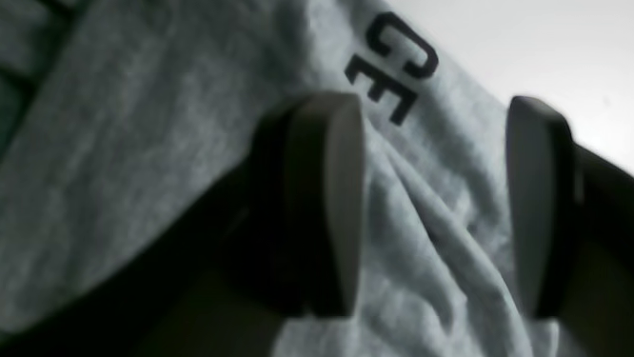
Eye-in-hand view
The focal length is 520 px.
From this vantage point, how far off is point x=468, y=233? Tell me briefly.
Answer:
From where the picture was taken, point x=468, y=233 is about 25.3 centimeters away.
Taking 40 centimeters as the threshold, is point x=153, y=188 beyond it from the camera?
Answer:
No.
I need the actual distance from point x=391, y=152 to point x=519, y=330, not the on-screen one. Tell me briefly.
Answer:
Point x=519, y=330 lies at a distance from point x=391, y=152 of about 11.9 centimeters.
Give me the depth of point x=140, y=12. Tell me briefly.
Answer:
In camera coordinates, point x=140, y=12 has a depth of 19.9 centimeters.
Find the distance between point x=554, y=176 and the camera. Tell me briefly.
Answer:
The distance between the lens and point x=554, y=176 is 8.1 centimeters.
